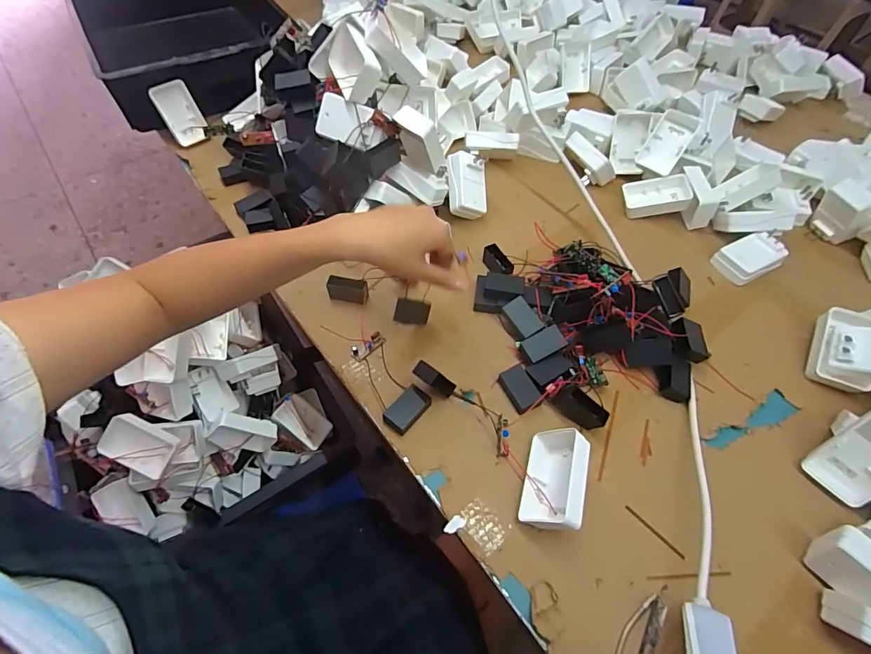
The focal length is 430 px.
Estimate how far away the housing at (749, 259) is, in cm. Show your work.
Edges: (719, 273), (780, 241)
Actual size ≈ 9.6 cm
Apparent size = √((780 − 719)² + (273 − 241)²) = 69 px
Distance from the camera = focal length × actual size ÷ apparent size = 430 × 9.6 ÷ 69 = 59.8 cm
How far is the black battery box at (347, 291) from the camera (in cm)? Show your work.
Edges: (326, 287), (368, 293)
Actual size ≈ 5.5 cm
Apparent size = √((368 − 326)² + (293 − 287)²) = 42 px
Distance from the camera = focal length × actual size ÷ apparent size = 430 × 5.5 ÷ 42 = 56.3 cm
